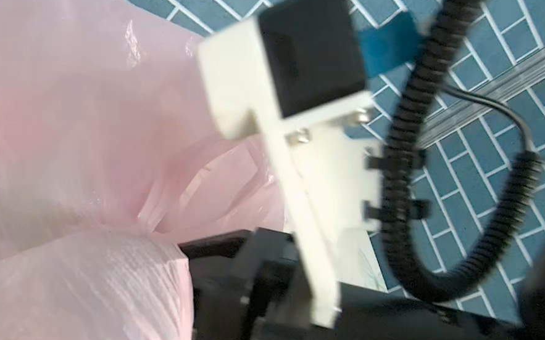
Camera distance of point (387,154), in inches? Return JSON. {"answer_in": 4.9}
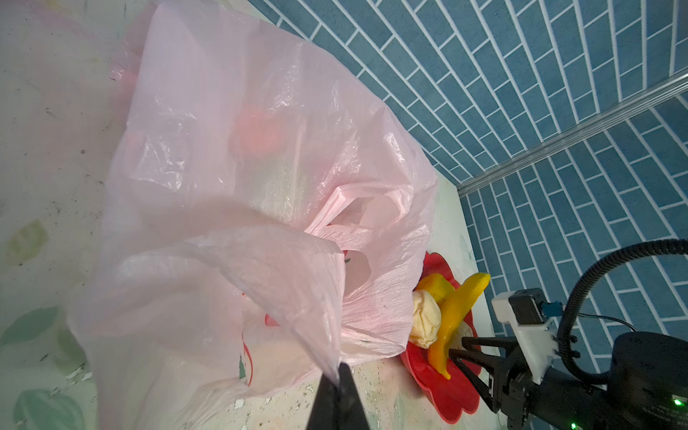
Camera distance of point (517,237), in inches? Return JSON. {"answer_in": 30.3}
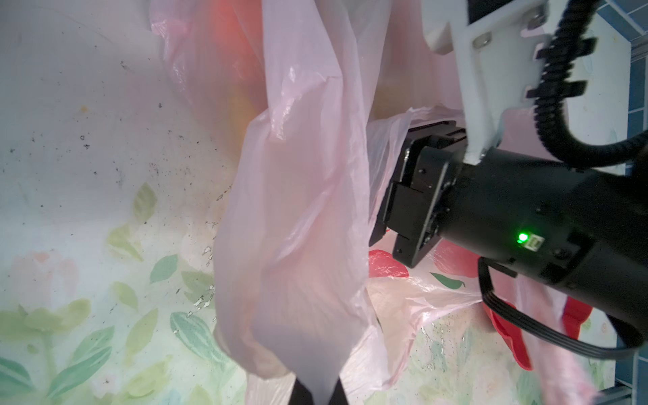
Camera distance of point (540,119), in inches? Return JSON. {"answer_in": 4.0}
